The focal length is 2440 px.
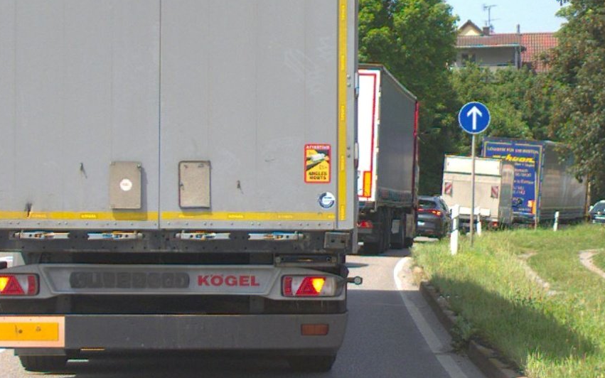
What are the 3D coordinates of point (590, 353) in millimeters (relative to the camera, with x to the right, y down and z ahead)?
(2003, 1138, 16977)

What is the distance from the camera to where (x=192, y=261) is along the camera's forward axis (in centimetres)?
1893

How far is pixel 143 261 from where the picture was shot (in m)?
19.0

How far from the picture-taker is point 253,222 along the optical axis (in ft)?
50.6

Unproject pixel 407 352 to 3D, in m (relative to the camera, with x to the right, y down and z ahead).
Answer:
(0.89, 1.37, 20.50)

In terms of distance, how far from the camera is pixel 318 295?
1557 cm

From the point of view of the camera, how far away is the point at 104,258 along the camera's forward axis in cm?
1771

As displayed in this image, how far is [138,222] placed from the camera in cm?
1544

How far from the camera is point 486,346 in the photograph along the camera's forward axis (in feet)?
66.9

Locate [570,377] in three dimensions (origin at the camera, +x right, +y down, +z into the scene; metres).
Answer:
(1.73, 1.22, 15.78)

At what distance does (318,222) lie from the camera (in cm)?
1543

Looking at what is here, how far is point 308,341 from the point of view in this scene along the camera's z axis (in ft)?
51.0
